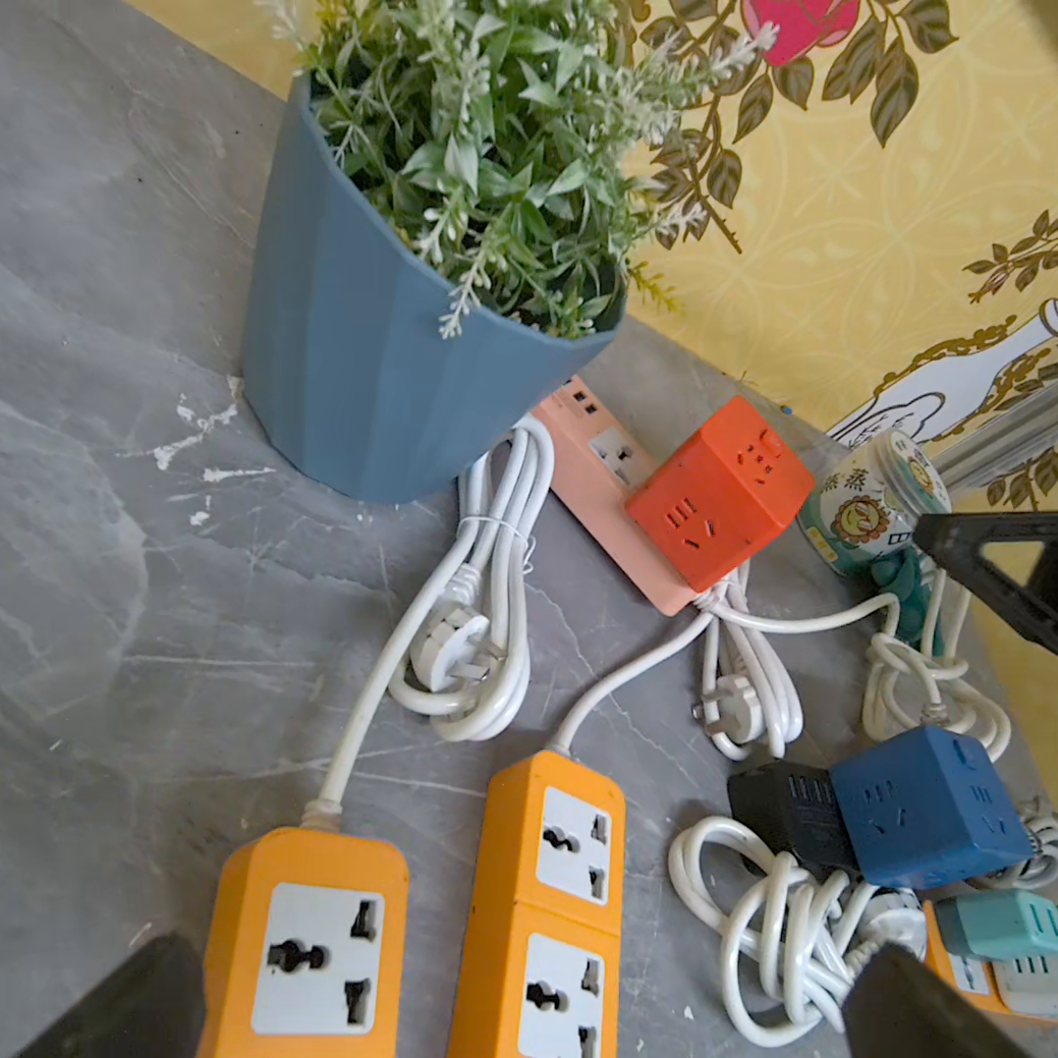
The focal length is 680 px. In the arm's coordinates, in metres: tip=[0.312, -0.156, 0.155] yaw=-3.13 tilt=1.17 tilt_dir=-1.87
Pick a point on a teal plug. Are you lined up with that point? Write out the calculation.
Teal plug: pixel (993, 923)
Going straight down, the gripper lands at: (255, 1030)
Error right in the picture ≈ 0.365 m
Error up in the picture ≈ 0.054 m
Picture right, in the arm's axes = (cos(yaw), sin(yaw)) = (cos(-3.13), sin(-3.13)) = (-1.000, -0.012)
Picture up, in the arm's axes = (-sin(yaw), cos(yaw)) = (0.012, -1.000)
Move = error right × picture right + error up × picture up = 0.365 × (-1.000, -0.012) + 0.054 × (0.012, -1.000) = (-0.364, -0.058) m
New position = tip + move = (0.312, -0.156) + (-0.364, -0.058) = (-0.052, -0.214) m
Distance to move = √((-0.364)² + (-0.058)²) = 0.369 m
Lined up (within 0.02 m)? 0.369 ≥ 0.02, so no
